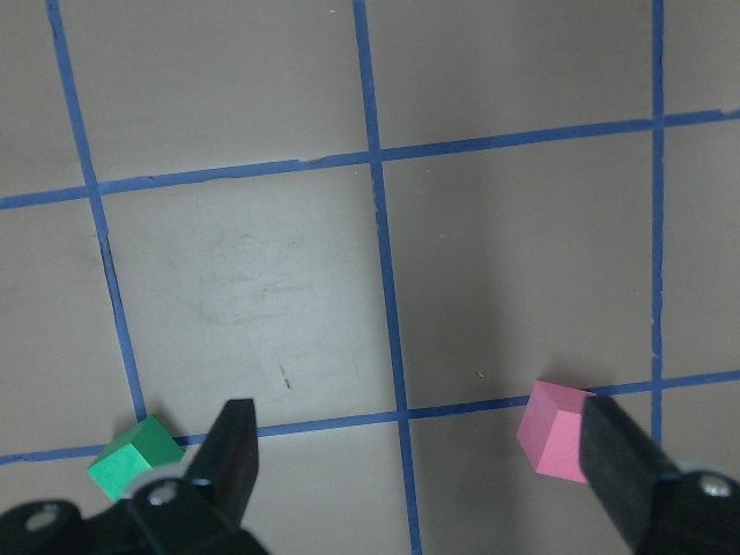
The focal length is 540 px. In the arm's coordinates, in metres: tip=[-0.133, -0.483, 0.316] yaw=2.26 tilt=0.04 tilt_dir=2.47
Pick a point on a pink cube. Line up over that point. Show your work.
Pink cube: at (548, 434)
Spot straight below the gripper: (385, 248)
Offset right in the picture ≈ 0.131 m
Offset up in the picture ≈ -0.149 m
Picture right, in the arm's axes = (cos(yaw), sin(yaw)) = (cos(2.26), sin(2.26)) = (-0.636, 0.772)
Picture up, in the arm's axes = (-sin(yaw), cos(yaw)) = (-0.772, -0.636)
Move = offset right × picture right + offset up × picture up = 0.131 × (-0.636, 0.772) + (-0.149) × (-0.772, -0.636) = (0.032, 0.196) m
New position = tip + move = (-0.133, -0.483) + (0.032, 0.196) = (-0.101, -0.287) m
Length of the move = √(0.032² + 0.196²) = 0.199 m
Already lined up (within 0.02 m)? 0.199 ≥ 0.02, so no
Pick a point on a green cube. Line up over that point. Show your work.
Green cube: at (145, 448)
Spot straight below the gripper: (385, 248)
Offset right in the picture ≈ -0.210 m
Offset up in the picture ≈ -0.162 m
Picture right, in the arm's axes = (cos(yaw), sin(yaw)) = (cos(2.26), sin(2.26)) = (-0.636, 0.772)
Picture up, in the arm's axes = (-sin(yaw), cos(yaw)) = (-0.772, -0.636)
Move = offset right × picture right + offset up × picture up = -0.210 × (-0.636, 0.772) + (-0.162) × (-0.772, -0.636) = (0.259, -0.059) m
New position = tip + move = (-0.133, -0.483) + (0.259, -0.059) = (0.126, -0.542) m
Length of the move = √(0.259² + (-0.059)²) = 0.266 m
Already lined up (within 0.02 m)? 0.266 ≥ 0.02, so no
